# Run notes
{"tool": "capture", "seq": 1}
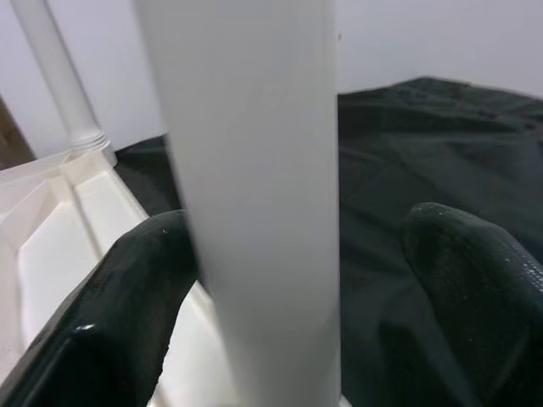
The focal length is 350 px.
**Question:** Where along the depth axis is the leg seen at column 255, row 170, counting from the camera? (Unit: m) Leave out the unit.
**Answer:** 0.067

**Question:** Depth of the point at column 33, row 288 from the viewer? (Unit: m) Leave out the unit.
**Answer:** 0.259

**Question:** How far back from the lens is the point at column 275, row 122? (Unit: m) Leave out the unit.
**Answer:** 0.064

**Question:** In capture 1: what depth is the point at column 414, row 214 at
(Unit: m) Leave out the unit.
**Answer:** 0.088

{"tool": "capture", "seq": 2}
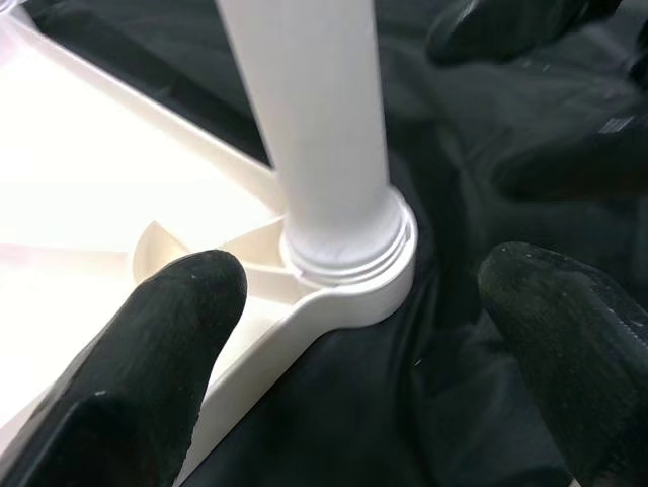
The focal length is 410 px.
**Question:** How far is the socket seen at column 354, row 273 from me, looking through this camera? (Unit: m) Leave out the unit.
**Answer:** 0.163

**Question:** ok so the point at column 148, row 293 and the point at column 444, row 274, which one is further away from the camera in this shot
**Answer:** point at column 444, row 274

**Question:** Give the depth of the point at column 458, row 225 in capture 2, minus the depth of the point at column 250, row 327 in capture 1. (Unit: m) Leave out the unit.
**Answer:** 0.109

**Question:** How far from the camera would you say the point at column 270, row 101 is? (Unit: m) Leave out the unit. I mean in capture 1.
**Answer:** 0.063

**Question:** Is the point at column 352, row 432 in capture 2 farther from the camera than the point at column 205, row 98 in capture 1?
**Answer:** yes

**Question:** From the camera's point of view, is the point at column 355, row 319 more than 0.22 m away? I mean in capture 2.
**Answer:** no

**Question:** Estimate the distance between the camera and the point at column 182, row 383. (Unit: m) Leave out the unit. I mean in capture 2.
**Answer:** 0.065

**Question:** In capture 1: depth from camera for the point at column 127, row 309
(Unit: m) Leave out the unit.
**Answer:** 0.060

